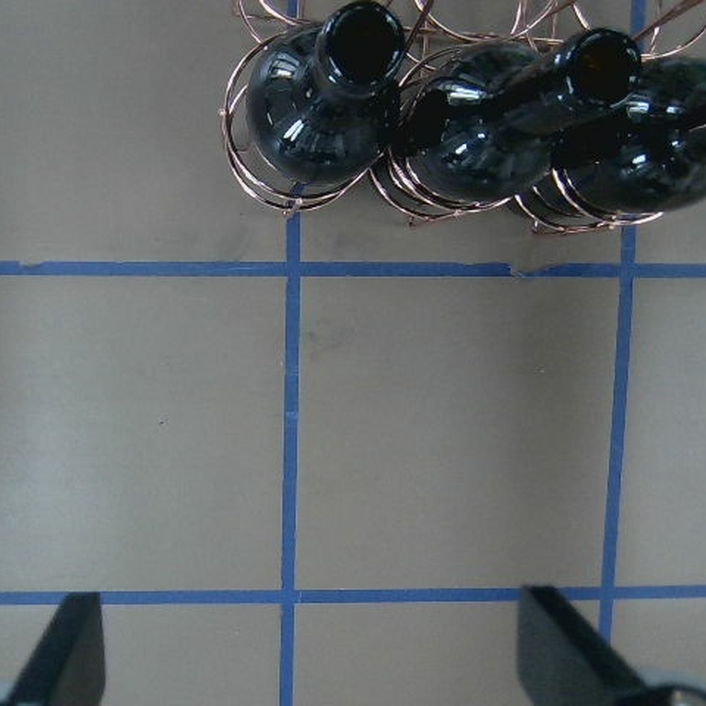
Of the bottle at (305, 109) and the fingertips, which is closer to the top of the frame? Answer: the bottle at (305, 109)
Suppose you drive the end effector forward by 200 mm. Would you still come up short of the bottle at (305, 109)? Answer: nope
